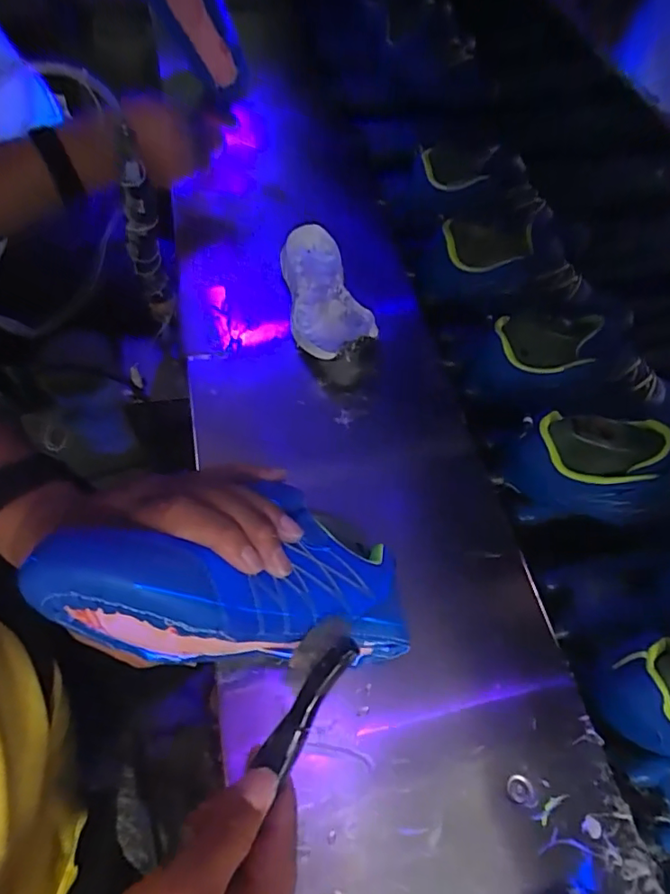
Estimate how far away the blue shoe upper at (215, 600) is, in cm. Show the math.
Edges: (17, 571), (394, 571)
Real size ≈ 21.1 cm
Size in pixels = 394 - 17 = 377 px
Focal length ≈ 530 px
Distance from the camera = focal length × real size / size in pixels = 530 × 21.1 / 377 = 29.7 cm
